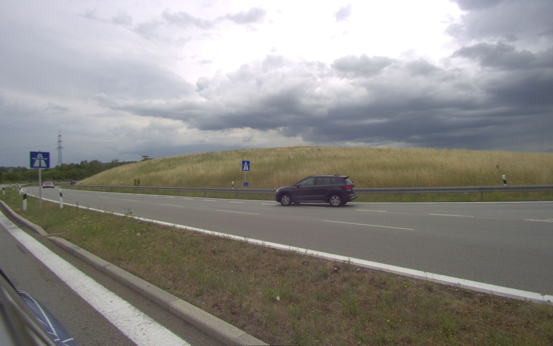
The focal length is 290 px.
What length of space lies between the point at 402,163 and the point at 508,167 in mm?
8201

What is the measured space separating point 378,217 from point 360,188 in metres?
3.65

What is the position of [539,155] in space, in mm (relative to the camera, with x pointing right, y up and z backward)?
(26453, 1621, -28427)

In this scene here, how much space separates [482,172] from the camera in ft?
69.7

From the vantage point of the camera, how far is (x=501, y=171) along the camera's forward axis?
822 inches

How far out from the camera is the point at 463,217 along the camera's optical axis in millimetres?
9411

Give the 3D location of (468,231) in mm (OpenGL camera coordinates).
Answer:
(4918, -1434, -7188)

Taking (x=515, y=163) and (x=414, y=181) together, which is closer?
(x=414, y=181)

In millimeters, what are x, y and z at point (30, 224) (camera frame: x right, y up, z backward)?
(-7785, -1624, -9235)

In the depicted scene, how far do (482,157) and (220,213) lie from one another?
28.1 meters

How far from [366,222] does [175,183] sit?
3082 centimetres

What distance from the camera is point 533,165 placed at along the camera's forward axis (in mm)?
21870

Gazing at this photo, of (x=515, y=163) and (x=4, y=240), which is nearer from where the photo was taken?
(x=4, y=240)

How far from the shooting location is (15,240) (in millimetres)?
7041

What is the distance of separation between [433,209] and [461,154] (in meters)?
22.0

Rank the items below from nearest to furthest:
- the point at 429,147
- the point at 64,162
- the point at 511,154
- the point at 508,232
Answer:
1. the point at 508,232
2. the point at 64,162
3. the point at 511,154
4. the point at 429,147

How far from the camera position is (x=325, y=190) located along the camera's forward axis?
1416 centimetres

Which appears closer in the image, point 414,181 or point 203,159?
point 414,181

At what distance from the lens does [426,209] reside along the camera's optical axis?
12202 millimetres

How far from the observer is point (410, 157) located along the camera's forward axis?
109 ft

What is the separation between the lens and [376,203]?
15.4 m

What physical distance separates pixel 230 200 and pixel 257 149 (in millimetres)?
41923

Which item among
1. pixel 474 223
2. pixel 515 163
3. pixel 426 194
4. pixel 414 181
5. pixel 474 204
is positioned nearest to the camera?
pixel 474 223
